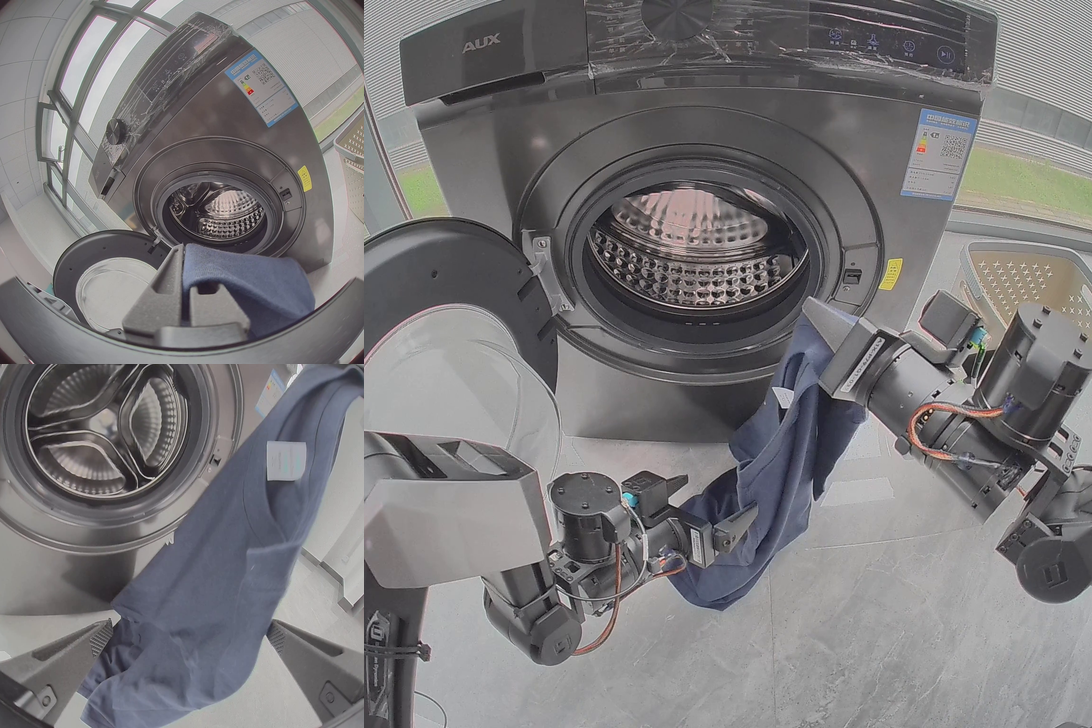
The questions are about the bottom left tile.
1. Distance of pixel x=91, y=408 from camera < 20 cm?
no
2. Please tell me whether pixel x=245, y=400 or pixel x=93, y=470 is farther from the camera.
pixel x=93, y=470
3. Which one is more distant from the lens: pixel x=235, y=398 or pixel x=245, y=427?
pixel x=245, y=427
